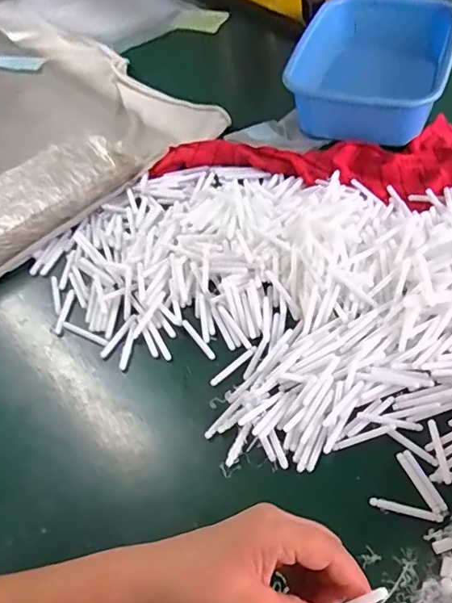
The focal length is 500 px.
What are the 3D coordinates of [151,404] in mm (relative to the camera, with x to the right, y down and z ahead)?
(-69, 99, 476)

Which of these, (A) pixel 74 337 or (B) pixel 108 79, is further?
(B) pixel 108 79

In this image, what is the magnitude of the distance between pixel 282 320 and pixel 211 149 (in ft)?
0.93

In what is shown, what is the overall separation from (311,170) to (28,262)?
1.148ft

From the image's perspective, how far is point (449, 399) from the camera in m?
0.42

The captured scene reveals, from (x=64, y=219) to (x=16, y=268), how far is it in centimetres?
7.9

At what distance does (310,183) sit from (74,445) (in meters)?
0.41

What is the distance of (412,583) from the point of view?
0.33 metres

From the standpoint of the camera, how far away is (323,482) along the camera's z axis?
397 millimetres

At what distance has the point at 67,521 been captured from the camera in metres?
0.41

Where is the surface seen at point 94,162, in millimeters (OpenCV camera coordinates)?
(-152, -159, 674)

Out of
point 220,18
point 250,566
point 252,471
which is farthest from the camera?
point 220,18

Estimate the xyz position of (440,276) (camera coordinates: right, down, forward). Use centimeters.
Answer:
(21.3, -2.4, 48.4)

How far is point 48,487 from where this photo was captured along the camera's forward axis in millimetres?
434

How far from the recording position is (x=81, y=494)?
426mm

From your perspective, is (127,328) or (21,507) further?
(127,328)

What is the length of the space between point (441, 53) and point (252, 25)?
0.36 metres

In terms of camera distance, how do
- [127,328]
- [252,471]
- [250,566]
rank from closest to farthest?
[250,566]
[252,471]
[127,328]

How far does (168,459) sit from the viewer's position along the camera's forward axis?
43.6 cm

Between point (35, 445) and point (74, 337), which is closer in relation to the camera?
point (35, 445)

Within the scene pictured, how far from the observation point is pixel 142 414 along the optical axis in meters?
0.47

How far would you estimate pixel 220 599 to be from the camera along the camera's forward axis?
10.26 inches

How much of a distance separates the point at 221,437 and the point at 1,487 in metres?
0.19
